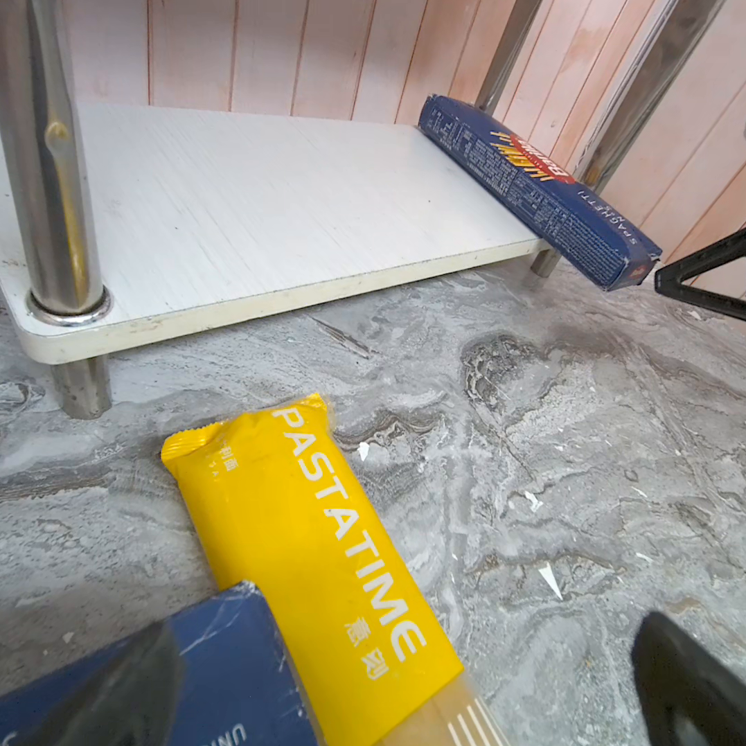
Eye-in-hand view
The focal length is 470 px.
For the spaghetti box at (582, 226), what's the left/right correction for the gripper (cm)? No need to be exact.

Right by 16 cm.

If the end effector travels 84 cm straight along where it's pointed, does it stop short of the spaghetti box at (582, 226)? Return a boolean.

False

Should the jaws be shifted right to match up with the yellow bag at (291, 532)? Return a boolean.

False

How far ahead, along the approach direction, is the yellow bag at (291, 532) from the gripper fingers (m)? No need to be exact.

0.10 m.

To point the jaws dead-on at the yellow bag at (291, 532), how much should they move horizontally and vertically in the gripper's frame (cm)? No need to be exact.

Left by 5 cm, down by 6 cm.

